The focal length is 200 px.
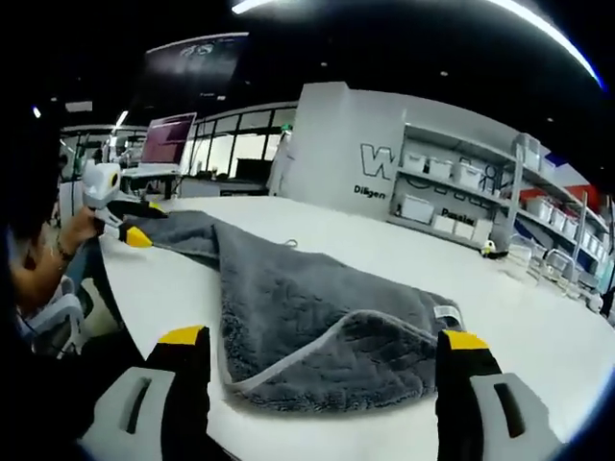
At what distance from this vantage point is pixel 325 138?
279.3 centimetres

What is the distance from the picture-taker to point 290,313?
0.194m

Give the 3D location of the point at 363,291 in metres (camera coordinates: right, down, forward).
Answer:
(0.063, 0.074, 0.283)

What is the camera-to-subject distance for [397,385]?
0.121 metres

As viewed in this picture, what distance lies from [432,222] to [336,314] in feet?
7.718

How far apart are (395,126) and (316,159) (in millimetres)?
1291

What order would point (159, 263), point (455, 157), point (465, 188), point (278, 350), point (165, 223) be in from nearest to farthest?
1. point (278, 350)
2. point (159, 263)
3. point (165, 223)
4. point (465, 188)
5. point (455, 157)

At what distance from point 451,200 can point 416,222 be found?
0.750m

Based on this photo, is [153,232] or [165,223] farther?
[165,223]

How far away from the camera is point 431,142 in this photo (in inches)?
86.53

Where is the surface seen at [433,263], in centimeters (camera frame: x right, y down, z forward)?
(32.2, 6.7, 50.9)

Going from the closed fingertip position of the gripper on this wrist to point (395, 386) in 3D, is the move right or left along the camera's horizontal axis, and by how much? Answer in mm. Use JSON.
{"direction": "right", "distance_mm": 47}

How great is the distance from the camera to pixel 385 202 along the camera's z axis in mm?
2697

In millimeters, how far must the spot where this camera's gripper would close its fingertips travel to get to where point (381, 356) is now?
62

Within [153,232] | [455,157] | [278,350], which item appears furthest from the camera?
[455,157]

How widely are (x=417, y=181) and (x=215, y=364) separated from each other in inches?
112.74

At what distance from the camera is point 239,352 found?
125 millimetres

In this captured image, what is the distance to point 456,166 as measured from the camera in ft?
5.839

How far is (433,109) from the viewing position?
83.76 inches

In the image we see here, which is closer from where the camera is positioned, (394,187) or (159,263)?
(159,263)

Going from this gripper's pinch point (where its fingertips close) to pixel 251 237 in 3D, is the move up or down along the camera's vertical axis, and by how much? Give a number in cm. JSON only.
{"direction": "up", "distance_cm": 6.0}

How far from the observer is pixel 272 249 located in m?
0.378

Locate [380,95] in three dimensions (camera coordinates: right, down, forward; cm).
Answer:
(90.4, -217.5, 239.2)

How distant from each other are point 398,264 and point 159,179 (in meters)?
0.860

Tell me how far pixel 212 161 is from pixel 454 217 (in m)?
5.430

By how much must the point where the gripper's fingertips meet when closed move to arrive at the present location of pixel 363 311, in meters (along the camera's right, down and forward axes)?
(0.028, 0.009, 0.044)

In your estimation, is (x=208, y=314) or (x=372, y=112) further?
(x=372, y=112)
